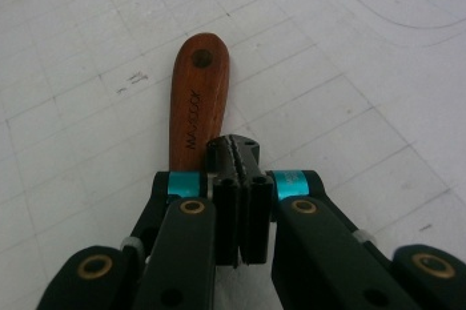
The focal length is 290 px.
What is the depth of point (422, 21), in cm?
13.0
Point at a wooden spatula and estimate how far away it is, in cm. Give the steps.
Location: (197, 101)
Opposite edges: (171, 100), (224, 105)
Span in pixels = sqrt((224 - 171)**2 + (105 - 100)**2) = 53 px
True span ~ 1.9 cm
Depth = focal length * true span / span in pixels = 290 * 1.9 / 53 = 10.4 cm
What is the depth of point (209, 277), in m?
0.048
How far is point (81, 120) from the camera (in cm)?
12.9
